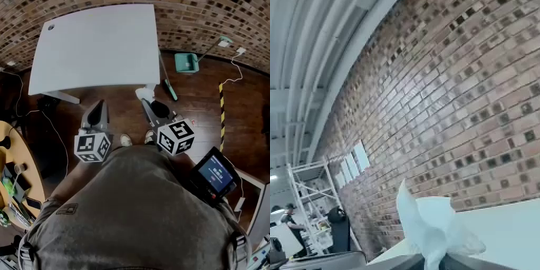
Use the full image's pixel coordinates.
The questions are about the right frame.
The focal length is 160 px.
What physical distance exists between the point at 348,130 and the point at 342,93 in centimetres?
46.0

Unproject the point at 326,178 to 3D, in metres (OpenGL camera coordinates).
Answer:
(-1.479, -0.747, -2.776)

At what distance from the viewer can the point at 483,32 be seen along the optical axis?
2.355 ft

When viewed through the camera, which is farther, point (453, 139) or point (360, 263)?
point (453, 139)

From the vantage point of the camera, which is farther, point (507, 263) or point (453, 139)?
point (453, 139)

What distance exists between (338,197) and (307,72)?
186.5 cm

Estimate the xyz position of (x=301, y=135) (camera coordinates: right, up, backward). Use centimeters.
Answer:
(-196.0, 6.7, -285.1)

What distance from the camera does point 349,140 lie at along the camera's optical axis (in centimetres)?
186.4

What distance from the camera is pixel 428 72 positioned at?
3.225 ft

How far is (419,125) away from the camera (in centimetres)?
106.4

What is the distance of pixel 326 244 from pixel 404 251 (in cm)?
214.6

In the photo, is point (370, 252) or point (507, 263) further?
point (370, 252)

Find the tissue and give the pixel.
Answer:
[432,226]

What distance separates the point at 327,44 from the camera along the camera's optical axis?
153.8 centimetres

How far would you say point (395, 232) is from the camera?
137.7cm

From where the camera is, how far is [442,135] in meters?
0.93

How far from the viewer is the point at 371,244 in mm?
1835

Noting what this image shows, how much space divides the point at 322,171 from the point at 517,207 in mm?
3122
